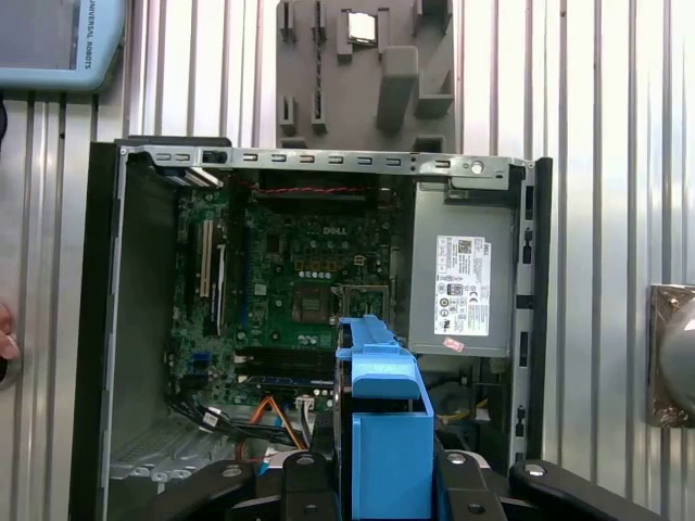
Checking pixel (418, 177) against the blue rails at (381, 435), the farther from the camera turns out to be pixel (418, 177).
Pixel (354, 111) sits 500 mm from the camera.
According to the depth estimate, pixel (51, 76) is 485 mm from the camera.
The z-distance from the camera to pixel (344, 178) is 344 mm.
